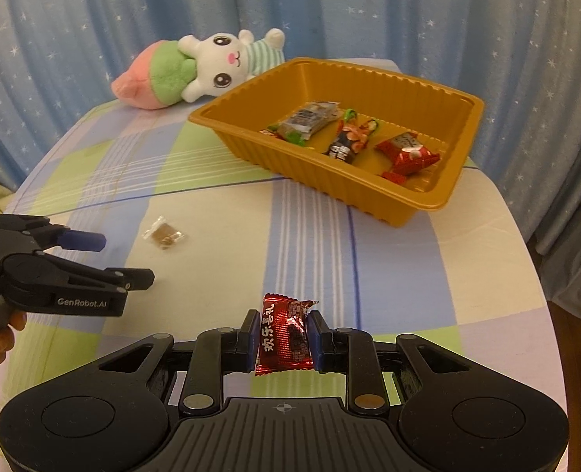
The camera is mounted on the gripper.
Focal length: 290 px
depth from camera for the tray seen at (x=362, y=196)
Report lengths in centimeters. 23.6cm
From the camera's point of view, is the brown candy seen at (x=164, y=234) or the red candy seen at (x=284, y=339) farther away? the brown candy
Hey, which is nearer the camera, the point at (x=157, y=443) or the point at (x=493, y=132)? the point at (x=157, y=443)
